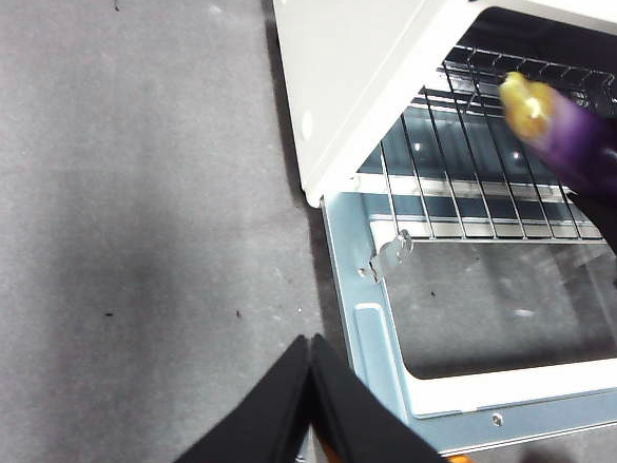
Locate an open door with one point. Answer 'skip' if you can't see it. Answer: [471, 402]
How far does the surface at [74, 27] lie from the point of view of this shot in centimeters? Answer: 35.7 cm
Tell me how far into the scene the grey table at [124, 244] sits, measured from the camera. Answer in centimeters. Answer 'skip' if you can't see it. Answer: 29.7 cm
